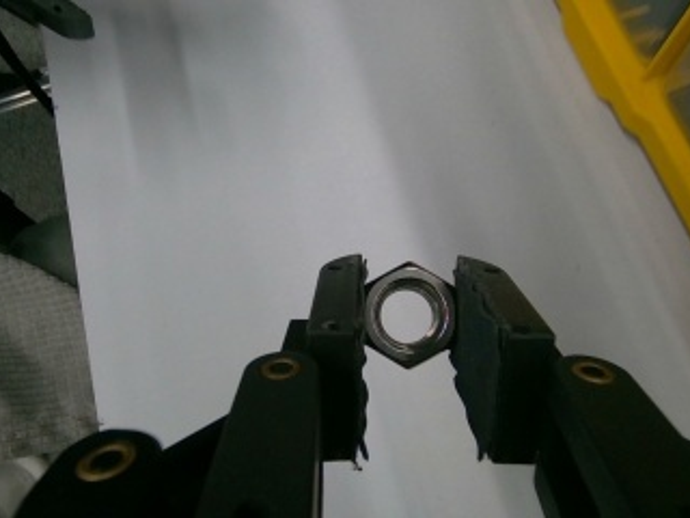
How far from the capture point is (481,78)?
0.889 feet

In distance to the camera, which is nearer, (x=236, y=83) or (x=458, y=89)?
(x=458, y=89)

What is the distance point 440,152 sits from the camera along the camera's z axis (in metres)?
0.261

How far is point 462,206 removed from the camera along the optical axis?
0.250 meters

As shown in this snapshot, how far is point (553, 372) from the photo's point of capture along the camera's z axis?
0.228ft

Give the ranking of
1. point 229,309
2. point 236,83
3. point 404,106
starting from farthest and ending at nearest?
point 236,83, point 404,106, point 229,309

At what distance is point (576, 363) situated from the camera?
6.9cm

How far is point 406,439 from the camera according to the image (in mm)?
220

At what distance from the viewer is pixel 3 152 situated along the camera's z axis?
1.193 m

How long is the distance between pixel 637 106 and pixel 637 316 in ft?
0.339

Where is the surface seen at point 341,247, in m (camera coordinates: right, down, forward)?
(-0.001, -0.006, 0.254)

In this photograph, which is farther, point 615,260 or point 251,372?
point 615,260

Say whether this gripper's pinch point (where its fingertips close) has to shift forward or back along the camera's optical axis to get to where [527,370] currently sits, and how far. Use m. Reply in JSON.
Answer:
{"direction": "back", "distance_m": 0.040}

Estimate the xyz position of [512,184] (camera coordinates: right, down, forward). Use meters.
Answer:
(0.090, -0.040, 0.249)

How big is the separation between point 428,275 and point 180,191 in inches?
8.66

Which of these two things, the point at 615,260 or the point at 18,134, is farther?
the point at 18,134

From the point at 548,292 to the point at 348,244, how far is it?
10.5 centimetres

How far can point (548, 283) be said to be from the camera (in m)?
0.231

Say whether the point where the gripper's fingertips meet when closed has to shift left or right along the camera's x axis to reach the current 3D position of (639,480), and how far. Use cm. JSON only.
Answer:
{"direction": "right", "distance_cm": 1.9}

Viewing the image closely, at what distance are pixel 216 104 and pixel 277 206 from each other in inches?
3.28

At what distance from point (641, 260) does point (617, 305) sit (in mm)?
27

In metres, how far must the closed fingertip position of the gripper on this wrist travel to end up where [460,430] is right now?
0.135

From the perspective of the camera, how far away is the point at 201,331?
0.252m

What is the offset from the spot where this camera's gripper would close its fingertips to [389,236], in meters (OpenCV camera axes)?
(0.011, -0.019, 0.140)

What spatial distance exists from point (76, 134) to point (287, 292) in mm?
179

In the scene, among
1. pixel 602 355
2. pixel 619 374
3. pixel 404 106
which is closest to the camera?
pixel 619 374

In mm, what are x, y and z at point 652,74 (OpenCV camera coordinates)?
(149, -89, 220)
